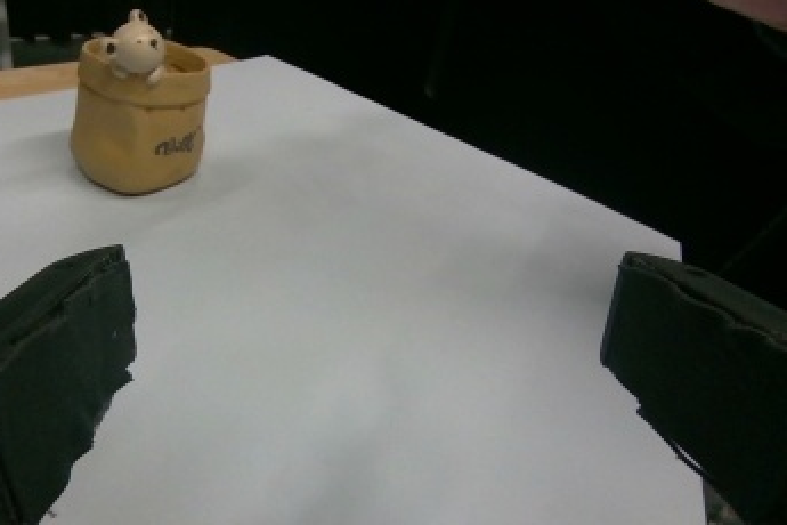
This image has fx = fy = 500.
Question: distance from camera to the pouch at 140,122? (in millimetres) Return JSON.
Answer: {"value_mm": 288}

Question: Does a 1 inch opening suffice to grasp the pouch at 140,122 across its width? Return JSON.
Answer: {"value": false}

